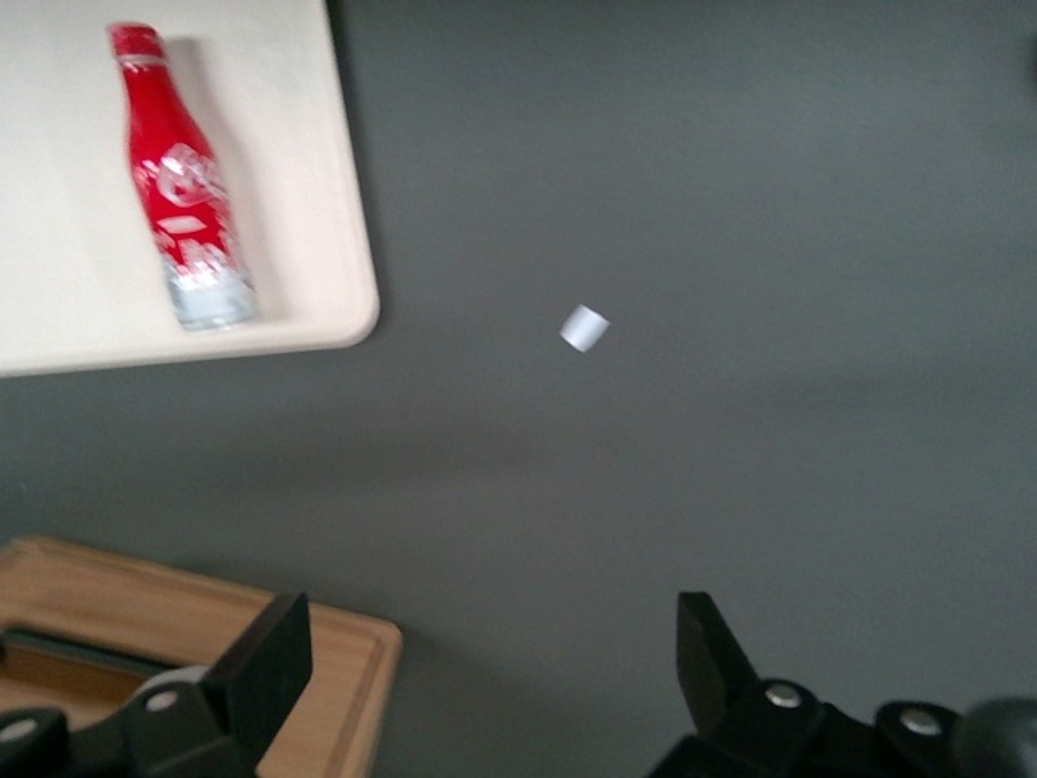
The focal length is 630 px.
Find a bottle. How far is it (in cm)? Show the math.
Location: (174, 169)
Edges: (136, 186), (215, 160)
Apparent size = √((215 - 136)² + (186 - 160)²) = 83 px
Real size ≈ 5.0 cm
Distance = focal length · real size / apparent size = 630 · 5.0 / 83 = 38.0 cm
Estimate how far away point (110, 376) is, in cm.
48.0
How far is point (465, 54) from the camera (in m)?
0.41
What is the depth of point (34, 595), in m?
0.47
